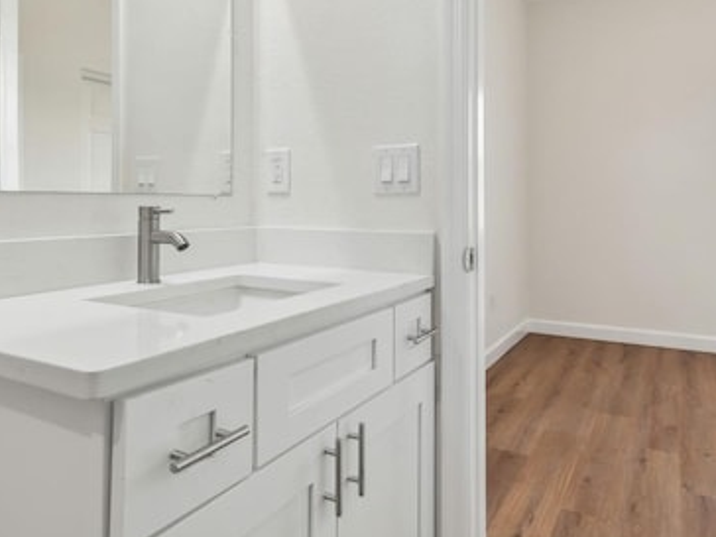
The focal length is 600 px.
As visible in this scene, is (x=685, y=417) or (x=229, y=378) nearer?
(x=229, y=378)

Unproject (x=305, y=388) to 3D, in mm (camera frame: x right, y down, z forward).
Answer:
(-85, 188, 966)

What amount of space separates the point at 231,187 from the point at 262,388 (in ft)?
2.75

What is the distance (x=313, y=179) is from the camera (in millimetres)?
1537

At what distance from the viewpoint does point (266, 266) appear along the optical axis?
5.11 feet

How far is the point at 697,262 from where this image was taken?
13.5 feet

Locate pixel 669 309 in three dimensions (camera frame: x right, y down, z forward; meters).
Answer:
(2.16, 0.27, 4.23)

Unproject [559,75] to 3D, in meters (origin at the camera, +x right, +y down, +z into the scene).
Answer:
(1.51, -1.46, 4.43)

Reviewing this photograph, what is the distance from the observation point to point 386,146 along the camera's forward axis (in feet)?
4.63

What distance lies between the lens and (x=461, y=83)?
50.8 inches

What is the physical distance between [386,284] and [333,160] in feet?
1.43

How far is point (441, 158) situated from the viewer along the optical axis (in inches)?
52.5

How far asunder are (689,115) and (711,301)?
1.27 m

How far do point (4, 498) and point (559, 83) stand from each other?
14.8 feet

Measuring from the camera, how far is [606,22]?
422cm

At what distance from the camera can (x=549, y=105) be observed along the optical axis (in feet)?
14.7

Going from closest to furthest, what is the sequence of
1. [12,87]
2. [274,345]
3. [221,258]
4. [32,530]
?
[32,530]
[274,345]
[12,87]
[221,258]

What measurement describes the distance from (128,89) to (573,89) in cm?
386

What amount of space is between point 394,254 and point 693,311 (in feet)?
11.6

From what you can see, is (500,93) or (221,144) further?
(500,93)

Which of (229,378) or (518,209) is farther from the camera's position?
(518,209)

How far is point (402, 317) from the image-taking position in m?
1.24

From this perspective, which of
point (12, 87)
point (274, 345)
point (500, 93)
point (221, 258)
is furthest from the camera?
point (500, 93)
